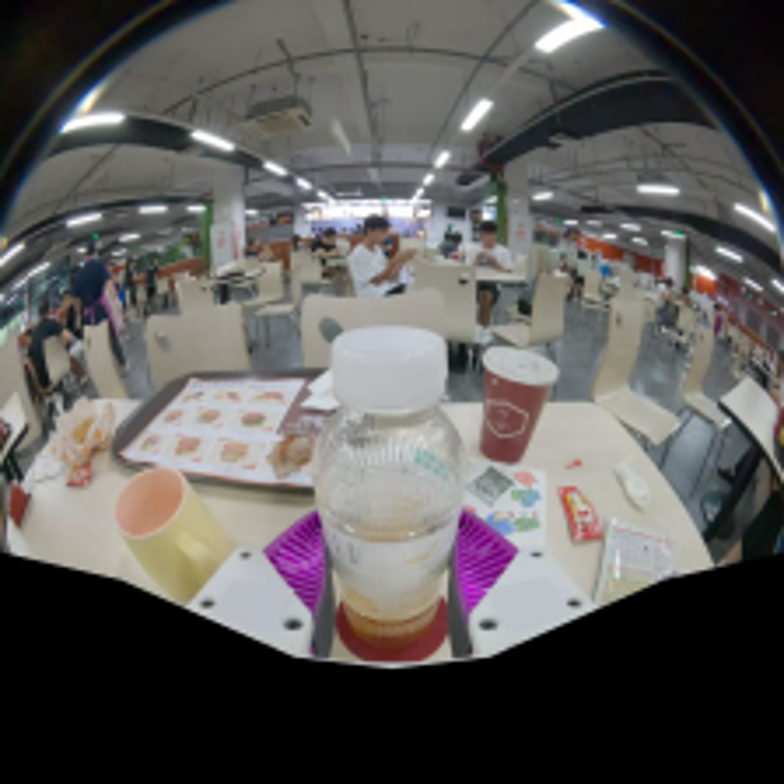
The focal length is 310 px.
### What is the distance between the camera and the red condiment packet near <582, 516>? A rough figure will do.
About 267mm

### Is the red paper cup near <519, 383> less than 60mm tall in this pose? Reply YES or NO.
NO

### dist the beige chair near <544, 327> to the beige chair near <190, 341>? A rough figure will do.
About 1772mm

